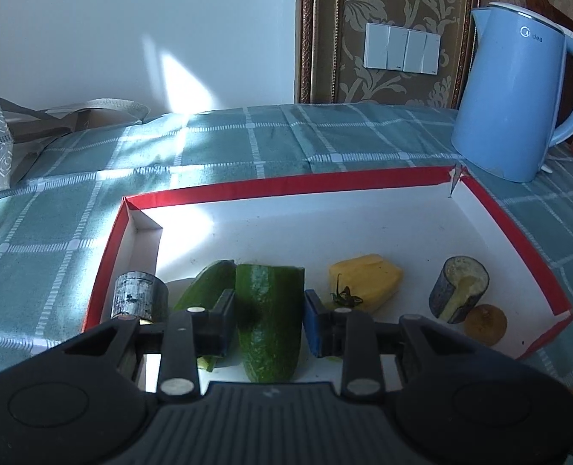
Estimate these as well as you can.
Question: Report the depth value at point (222,350). Reply in plain English.
Answer: I'd estimate 10.0 centimeters.

Question: Report the depth value at point (72,282). Reply in plain English.
Answer: I'd estimate 20.4 centimeters.

Question: Report the depth value at point (290,341). Reply in plain English.
Answer: I'd estimate 13.7 centimeters.

Question: Report the depth value at point (349,11). Reply in plain English.
Answer: I'd estimate 45.1 centimeters.

